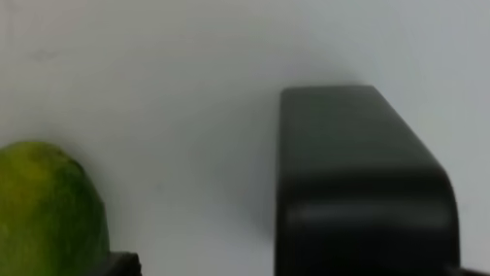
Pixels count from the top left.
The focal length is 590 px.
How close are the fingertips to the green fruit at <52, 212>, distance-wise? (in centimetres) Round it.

About 8cm from the green fruit at <52, 212>.

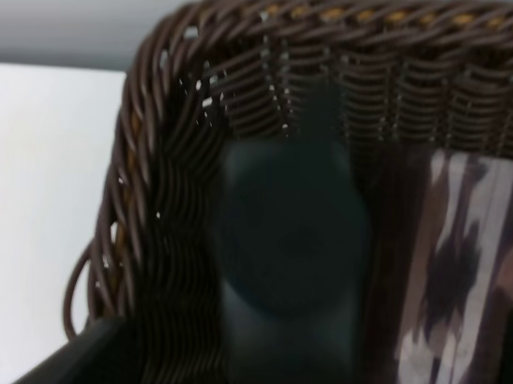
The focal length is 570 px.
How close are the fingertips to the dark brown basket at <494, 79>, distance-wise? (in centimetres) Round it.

About 14cm from the dark brown basket at <494, 79>.

